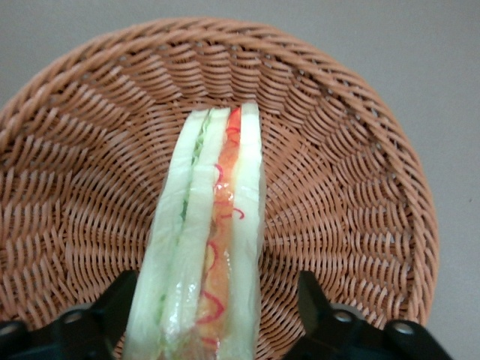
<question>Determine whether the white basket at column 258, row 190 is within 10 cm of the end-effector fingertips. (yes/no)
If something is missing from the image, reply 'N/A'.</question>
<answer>N/A</answer>
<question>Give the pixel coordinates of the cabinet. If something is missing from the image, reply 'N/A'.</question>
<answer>N/A</answer>
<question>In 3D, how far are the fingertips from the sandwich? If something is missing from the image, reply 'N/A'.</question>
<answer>5.6 cm</answer>
